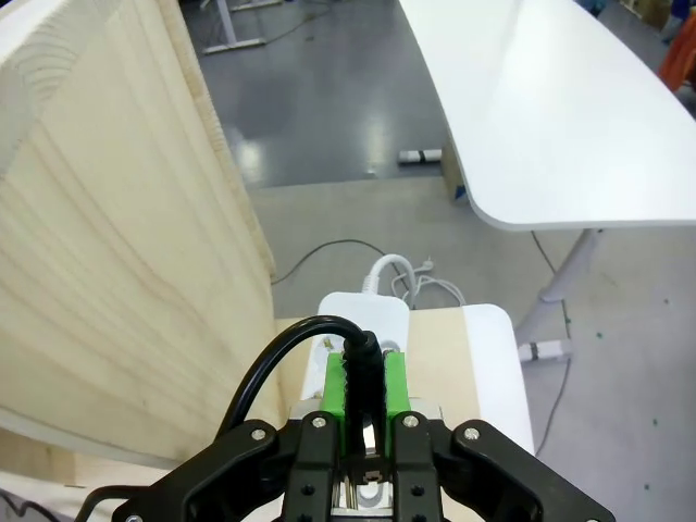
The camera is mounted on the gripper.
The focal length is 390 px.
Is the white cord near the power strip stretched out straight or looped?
The white cord is looped.
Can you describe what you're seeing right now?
My black gripper with green pads is over a white power strip, with a pale wooden panel on the left, a white tabletop at the upper right and a grey floor below.
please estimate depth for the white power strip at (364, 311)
28.5 cm
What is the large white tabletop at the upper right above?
The grey floor
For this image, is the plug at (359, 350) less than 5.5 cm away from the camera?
no
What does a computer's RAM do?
It temporarily holds the data and programs the computer is currently using.
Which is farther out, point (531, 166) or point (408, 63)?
point (408, 63)
